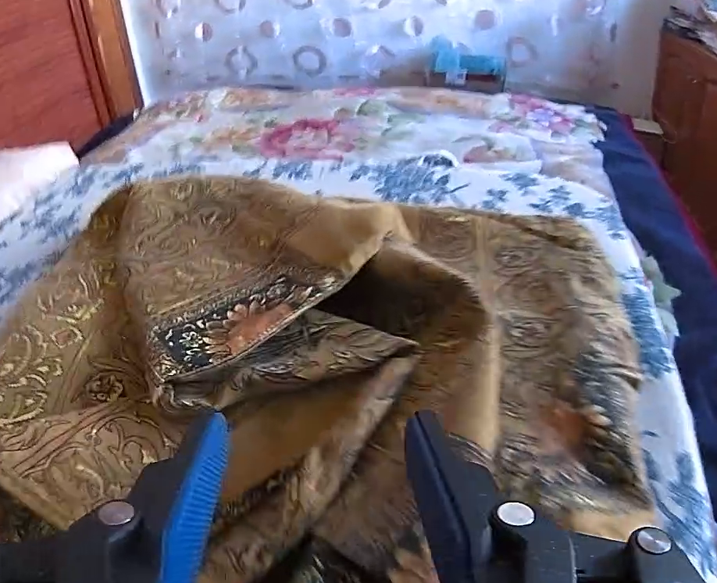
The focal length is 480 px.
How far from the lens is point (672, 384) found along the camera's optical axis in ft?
0.672

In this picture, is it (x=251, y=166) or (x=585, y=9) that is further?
(x=585, y=9)

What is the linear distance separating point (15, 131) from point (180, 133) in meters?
0.462

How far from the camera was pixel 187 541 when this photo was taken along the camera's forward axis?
0.243ft

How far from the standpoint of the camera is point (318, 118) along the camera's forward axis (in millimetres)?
1272

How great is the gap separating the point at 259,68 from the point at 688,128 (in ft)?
6.051

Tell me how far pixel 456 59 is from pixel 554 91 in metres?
0.452

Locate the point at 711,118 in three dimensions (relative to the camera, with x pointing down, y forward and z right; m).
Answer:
(-0.602, 1.305, 1.250)

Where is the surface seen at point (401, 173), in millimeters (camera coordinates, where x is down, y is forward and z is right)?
(-99, 406, 37)

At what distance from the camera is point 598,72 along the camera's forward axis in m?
1.759

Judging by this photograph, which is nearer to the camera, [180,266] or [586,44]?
[180,266]

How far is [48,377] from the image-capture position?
0.201 meters

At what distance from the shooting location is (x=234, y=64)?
2059 millimetres

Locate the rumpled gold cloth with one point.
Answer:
[319, 315]

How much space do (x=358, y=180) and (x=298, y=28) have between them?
6.109 feet

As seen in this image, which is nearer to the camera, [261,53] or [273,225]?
[273,225]

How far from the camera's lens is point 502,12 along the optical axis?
171.9cm

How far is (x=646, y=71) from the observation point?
169.6 cm
